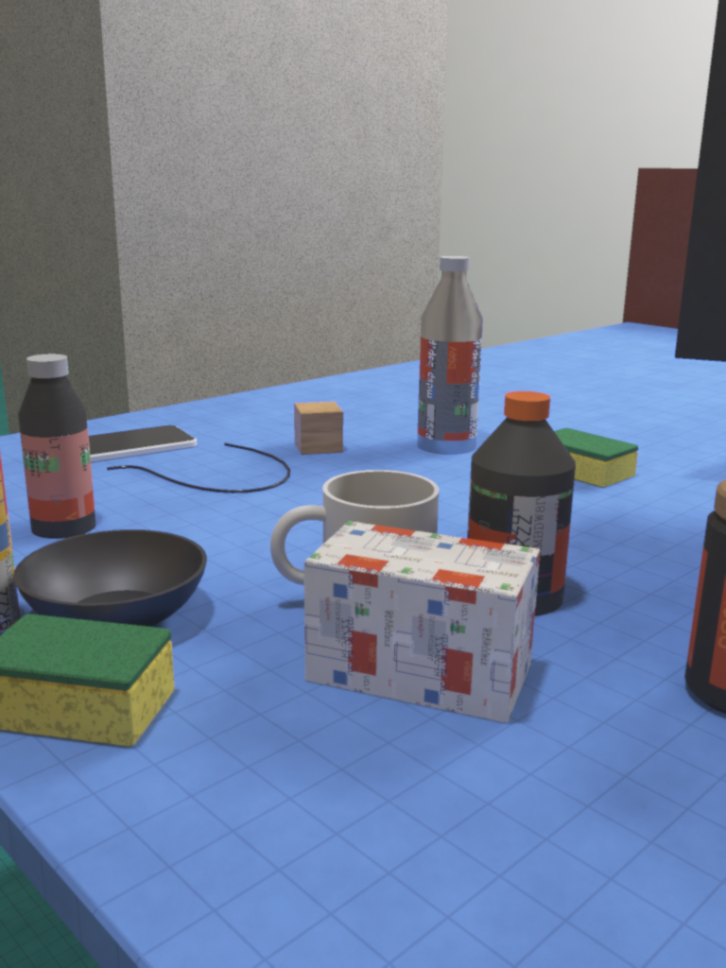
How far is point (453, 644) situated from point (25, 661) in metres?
0.225

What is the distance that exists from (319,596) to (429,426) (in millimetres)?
482

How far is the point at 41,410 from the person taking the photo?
70.4 cm

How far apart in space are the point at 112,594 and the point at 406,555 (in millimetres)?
231

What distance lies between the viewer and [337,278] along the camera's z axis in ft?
5.927

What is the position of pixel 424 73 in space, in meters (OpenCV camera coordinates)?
(0.125, -0.828, 1.837)

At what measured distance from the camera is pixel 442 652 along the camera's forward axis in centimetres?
49.5

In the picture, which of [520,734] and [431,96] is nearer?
[520,734]

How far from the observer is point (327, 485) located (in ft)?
2.026

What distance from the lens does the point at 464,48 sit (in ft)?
9.737

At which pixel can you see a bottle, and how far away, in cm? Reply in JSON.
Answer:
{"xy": [56, 452], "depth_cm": 71.3}

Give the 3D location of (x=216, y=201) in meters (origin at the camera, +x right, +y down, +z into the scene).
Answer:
(-0.252, -0.488, 1.575)

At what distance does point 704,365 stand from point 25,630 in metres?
1.227

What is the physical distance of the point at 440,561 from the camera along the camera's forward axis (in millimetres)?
510

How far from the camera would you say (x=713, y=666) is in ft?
1.638

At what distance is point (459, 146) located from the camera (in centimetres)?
306.5

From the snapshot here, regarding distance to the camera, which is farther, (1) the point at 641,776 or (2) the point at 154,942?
(1) the point at 641,776

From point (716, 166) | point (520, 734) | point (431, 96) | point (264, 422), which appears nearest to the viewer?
point (520, 734)
